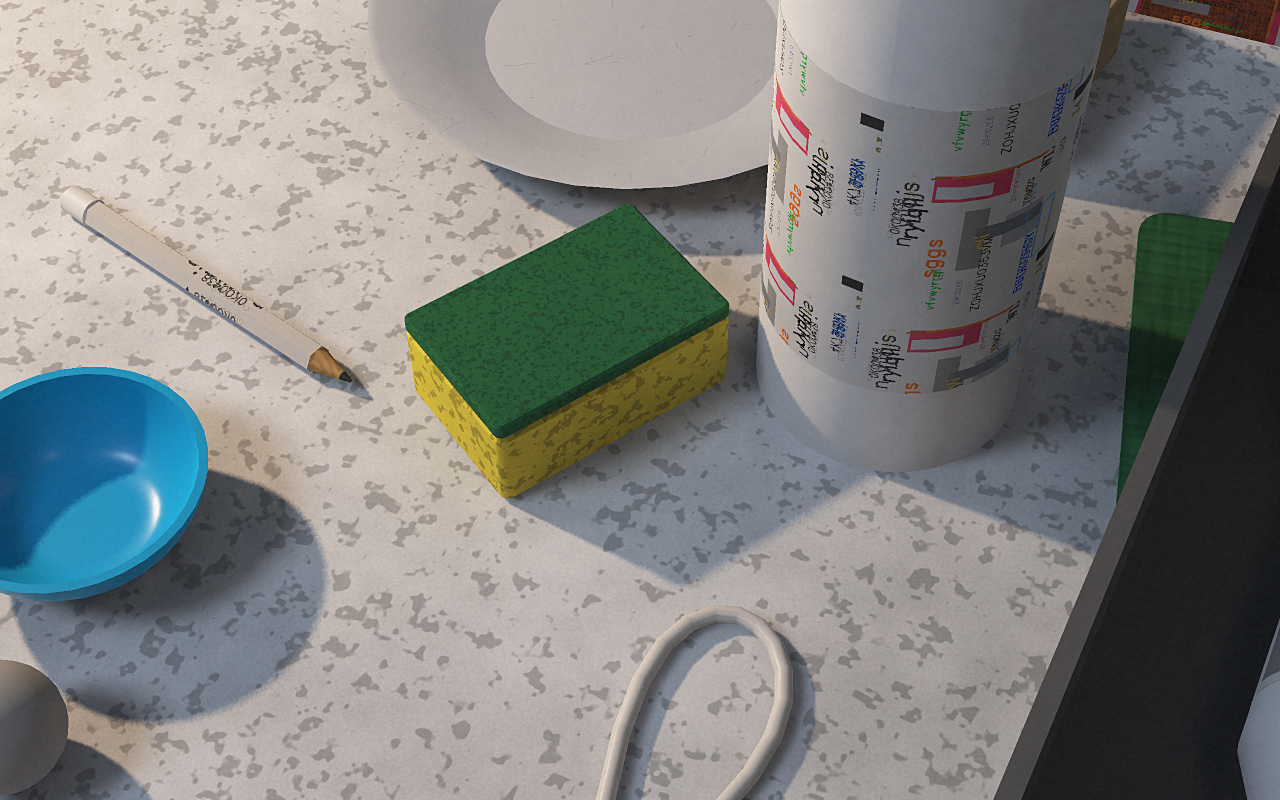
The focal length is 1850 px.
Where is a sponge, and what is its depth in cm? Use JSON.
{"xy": [568, 348], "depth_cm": 57.8}
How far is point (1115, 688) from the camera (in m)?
0.54
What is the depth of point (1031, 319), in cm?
57.1
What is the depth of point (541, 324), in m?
0.58
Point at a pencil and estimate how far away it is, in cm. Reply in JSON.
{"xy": [201, 283], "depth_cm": 63.5}
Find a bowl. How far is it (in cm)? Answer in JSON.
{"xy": [93, 480], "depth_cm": 59.0}
